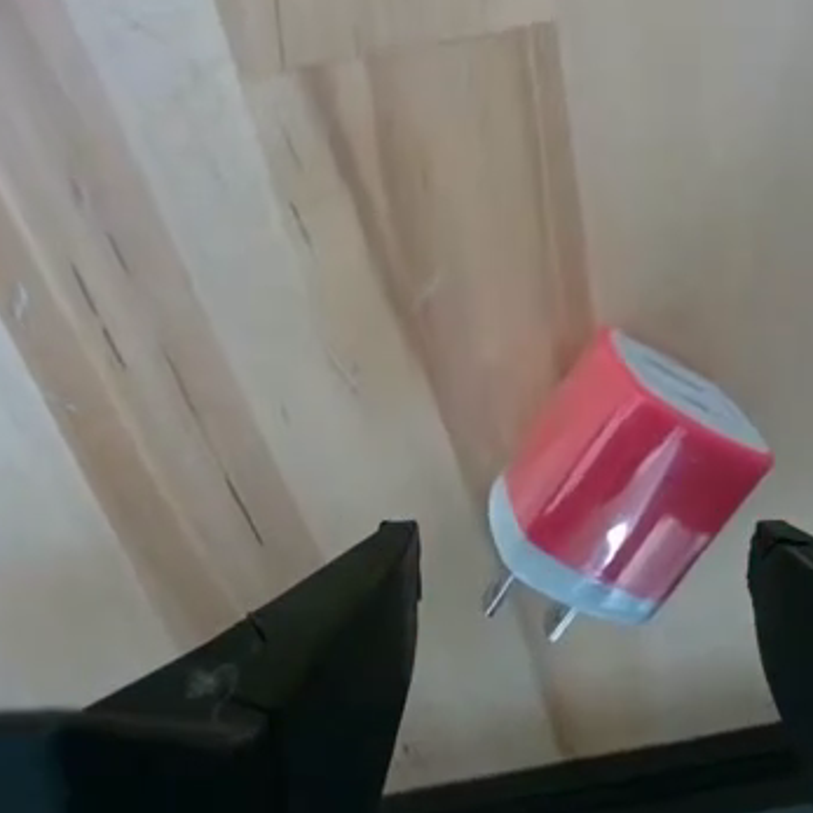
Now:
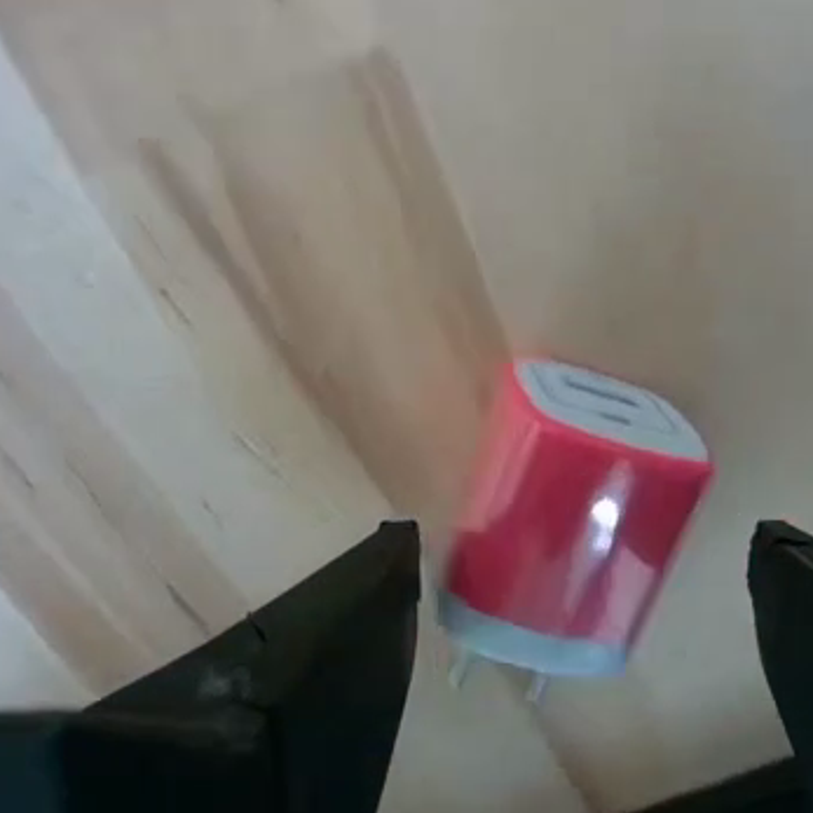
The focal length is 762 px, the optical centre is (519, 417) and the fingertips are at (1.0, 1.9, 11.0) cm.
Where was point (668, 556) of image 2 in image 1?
[719, 529]
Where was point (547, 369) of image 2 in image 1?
[630, 343]
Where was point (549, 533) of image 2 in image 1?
[620, 488]
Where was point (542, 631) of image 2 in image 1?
[586, 574]
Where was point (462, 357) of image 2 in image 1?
[549, 314]
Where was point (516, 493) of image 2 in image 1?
[598, 449]
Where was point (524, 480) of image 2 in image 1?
[608, 440]
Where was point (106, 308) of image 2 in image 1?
[235, 209]
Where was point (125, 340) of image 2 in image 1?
[245, 244]
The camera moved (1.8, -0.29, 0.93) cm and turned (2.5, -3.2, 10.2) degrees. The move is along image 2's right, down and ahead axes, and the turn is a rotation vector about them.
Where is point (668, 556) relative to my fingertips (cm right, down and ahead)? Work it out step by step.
Same point in image 1: (719, 529)
Lens distortion: small
Corrected for the turn = (719, 529) rotated by (-2.5, 3.2, -10.2) degrees = (787, 523)
Disparity in x = 787 - 668 = 119 px
Pixels from centre = 787 - 519 = 268 px
Depth = (focal length * move right - pixels from centre * move ahead) / disparity = (762 * 1.8 - 268 * 0.93) / 119 = (1371.6 - 249.24) / 119 = 1122.36 / 119 = 9.4 cm
Right of the camera = (x - centre x) * depth / focal length = (668 - 519) * 9.4 / 762 = 1.8 cm
Down from the camera = (y - centre y) * depth / focal length = (556 - 417) * 9.4 / 762 = 1.7 cm
From the fingertips = (right, down, depth) - fingertips = (1.8, 1.7, 9.4) - (1.0, 1.9, 11.0) = (0.8, -0.2, -1.6) cm
Is that point where the fingertips would close? yes
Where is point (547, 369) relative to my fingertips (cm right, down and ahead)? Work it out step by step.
Same point in image 1: (630, 343)
Lens distortion: small
Corrected for the turn = (630, 343) rotated by (-2.5, 3.2, -10.2) degrees = (661, 353)
Disparity in x = 661 - 547 = 114 px
Pixels from centre = 661 - 519 = 142 px
Depth = (focal length * move right - pixels from centre * move ahead) / disparity = (762 * 1.8 - 142 * 0.93) / 114 = (1371.6 - 132.06) / 114 = 1239.54 / 114 = 10.9 cm
Right of the camera = (x - centre x) * depth / focal length = (547 - 519) * 10.9 / 762 = 0.4 cm
Down from the camera = (y - centre y) * depth / focal length = (369 - 417) * 10.9 / 762 = -0.7 cm
From the fingertips = (right, down, depth) - fingertips = (0.4, -0.7, 10.9) - (1.0, 1.9, 11.0) = (-0.6, -2.6, -0.1) cm
Is that point where the fingertips would close? no
